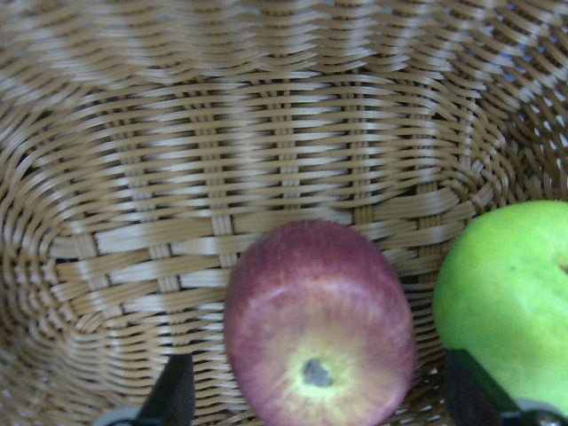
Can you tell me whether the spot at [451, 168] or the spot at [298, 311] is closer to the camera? The spot at [298, 311]
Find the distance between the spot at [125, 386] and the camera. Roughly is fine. 21 cm
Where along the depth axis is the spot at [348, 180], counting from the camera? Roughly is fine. 19 cm
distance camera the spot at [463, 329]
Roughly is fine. 16 cm
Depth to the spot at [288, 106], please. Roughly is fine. 19 cm
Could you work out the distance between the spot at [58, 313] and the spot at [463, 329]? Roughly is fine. 18 cm
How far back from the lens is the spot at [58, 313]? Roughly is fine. 19 cm
